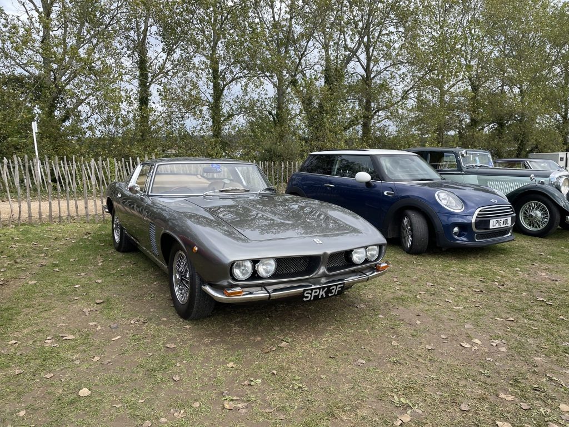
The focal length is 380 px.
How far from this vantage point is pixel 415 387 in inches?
106

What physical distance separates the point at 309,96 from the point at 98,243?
12132 mm

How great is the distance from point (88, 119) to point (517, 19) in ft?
76.9

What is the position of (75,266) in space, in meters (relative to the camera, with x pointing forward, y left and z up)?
(5.41, 2.99, -0.76)

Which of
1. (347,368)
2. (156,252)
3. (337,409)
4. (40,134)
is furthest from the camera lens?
(40,134)

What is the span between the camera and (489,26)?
2166 cm

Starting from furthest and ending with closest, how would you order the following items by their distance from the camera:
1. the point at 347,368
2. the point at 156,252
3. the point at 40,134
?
1. the point at 40,134
2. the point at 156,252
3. the point at 347,368

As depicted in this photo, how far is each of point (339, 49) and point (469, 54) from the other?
7.94 m

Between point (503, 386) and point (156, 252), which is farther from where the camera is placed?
point (156, 252)

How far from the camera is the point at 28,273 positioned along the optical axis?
509cm

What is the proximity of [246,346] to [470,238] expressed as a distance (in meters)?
4.07

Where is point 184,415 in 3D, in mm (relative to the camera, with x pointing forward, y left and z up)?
(2395, 632, -1280)

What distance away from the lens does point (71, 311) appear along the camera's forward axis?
392 cm

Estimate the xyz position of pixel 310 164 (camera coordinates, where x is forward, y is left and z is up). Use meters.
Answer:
(8.17, -0.57, 1.06)

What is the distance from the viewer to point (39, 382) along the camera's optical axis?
8.96ft

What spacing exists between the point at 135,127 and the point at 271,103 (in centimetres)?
645

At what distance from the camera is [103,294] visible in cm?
438

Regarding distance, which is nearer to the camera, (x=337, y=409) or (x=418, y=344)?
(x=337, y=409)

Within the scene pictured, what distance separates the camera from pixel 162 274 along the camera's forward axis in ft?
16.5

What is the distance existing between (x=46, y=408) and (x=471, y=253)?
20.0 ft

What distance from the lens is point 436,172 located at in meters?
7.16

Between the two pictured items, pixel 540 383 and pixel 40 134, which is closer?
pixel 540 383

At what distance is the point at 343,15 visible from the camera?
1794cm
